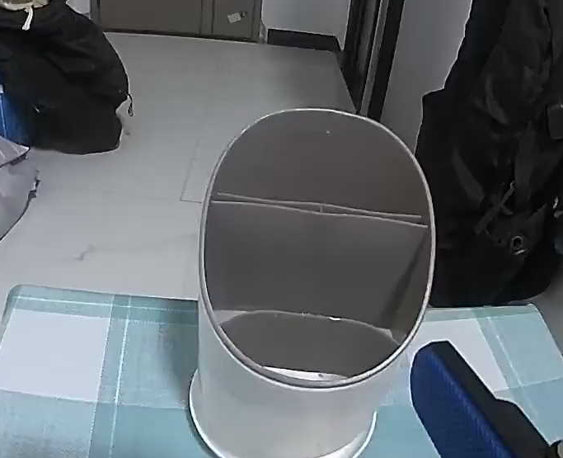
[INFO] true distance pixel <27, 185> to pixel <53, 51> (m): 0.340
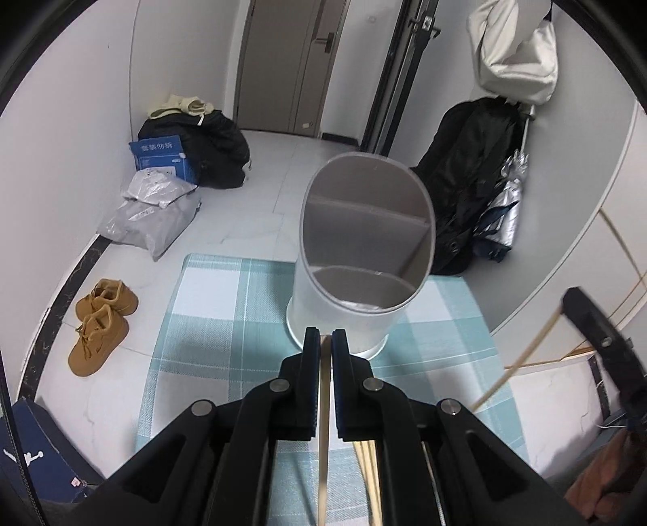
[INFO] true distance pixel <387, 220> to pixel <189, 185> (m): 1.094
